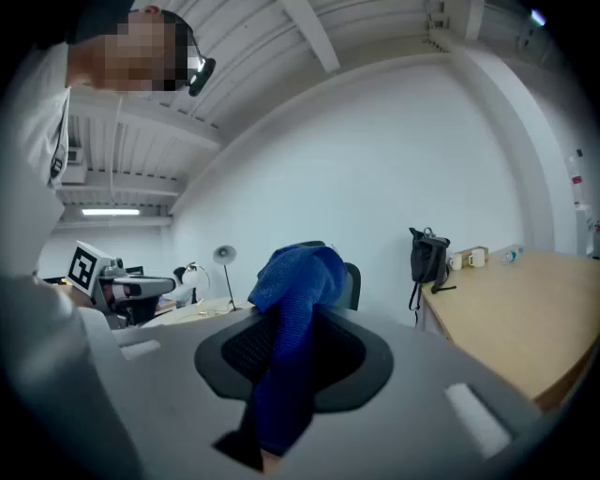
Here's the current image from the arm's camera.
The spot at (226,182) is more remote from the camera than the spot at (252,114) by 35 centimetres.
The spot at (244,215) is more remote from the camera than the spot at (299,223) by 28 centimetres.
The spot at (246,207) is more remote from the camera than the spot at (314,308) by 132 centimetres.
